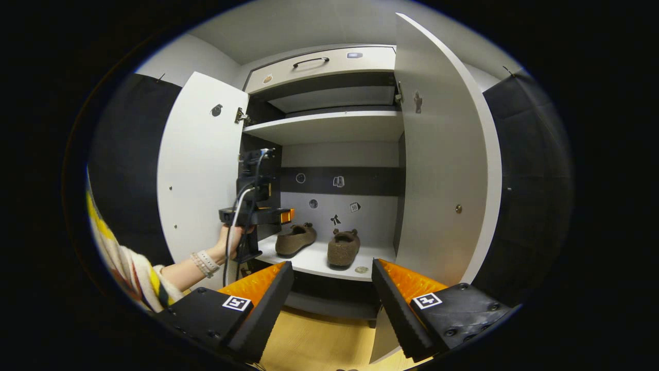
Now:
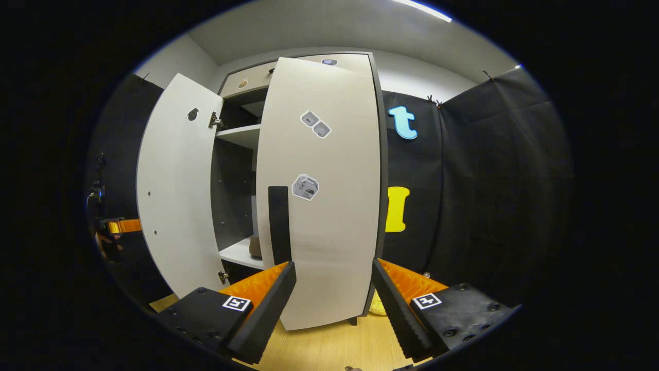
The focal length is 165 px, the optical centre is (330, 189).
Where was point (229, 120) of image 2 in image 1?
[256, 116]
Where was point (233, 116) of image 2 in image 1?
[260, 111]
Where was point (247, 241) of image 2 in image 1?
[274, 238]
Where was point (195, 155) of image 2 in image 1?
[221, 151]
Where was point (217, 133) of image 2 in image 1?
[244, 128]
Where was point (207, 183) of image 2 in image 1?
[234, 179]
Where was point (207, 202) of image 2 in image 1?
[234, 197]
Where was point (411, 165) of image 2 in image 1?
hidden
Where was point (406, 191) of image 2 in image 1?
hidden
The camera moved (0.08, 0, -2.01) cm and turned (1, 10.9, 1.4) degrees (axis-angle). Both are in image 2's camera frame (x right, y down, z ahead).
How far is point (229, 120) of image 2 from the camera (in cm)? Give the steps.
In image 1: (256, 116)
Lens distortion: too large to triangulate
Depth by eye ≈ 47.7 cm
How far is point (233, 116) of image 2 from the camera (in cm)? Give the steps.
In image 1: (260, 111)
Lens distortion: too large to triangulate
Depth by eye ≈ 49.7 cm
